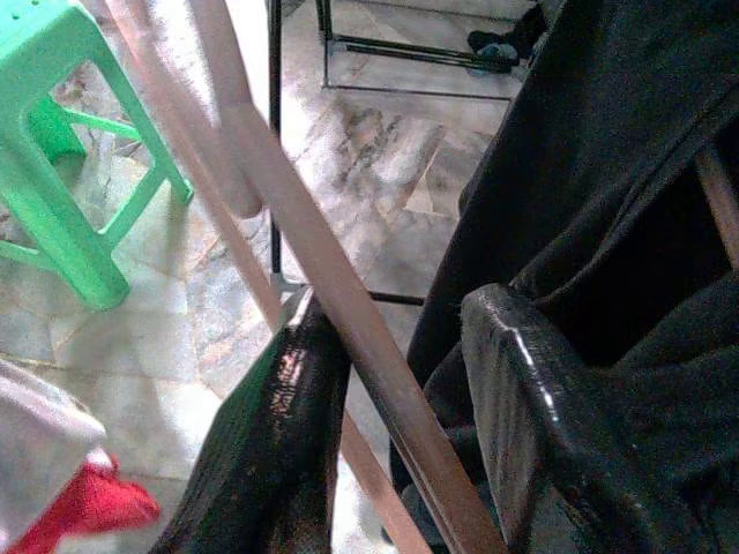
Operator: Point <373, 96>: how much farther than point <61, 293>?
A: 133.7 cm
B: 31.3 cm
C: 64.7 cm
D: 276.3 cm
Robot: B
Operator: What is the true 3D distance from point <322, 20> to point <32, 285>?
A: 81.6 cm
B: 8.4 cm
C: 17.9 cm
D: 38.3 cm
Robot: A
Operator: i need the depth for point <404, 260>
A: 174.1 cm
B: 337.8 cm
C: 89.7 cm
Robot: C
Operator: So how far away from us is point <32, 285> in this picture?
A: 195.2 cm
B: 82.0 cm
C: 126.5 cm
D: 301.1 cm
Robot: B
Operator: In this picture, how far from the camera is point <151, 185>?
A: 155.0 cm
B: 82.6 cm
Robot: B
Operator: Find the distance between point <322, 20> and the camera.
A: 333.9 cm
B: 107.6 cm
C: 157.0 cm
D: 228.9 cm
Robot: B
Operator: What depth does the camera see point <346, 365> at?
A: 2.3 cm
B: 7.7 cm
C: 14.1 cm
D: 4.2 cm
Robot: B
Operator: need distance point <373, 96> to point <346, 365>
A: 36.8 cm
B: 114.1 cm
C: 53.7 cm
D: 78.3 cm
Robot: B
